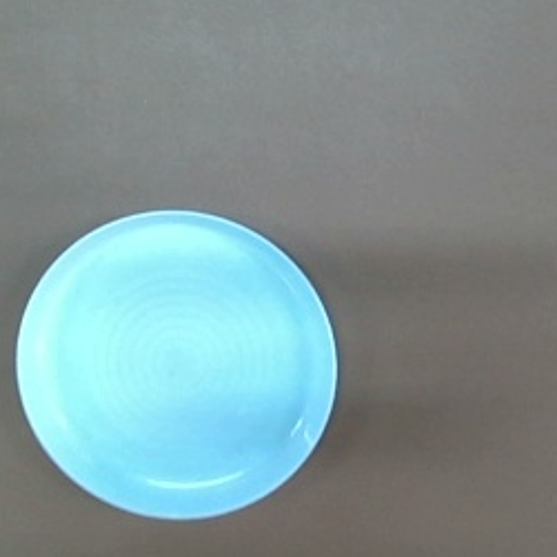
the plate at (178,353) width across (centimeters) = 18.9
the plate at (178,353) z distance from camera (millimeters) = 513
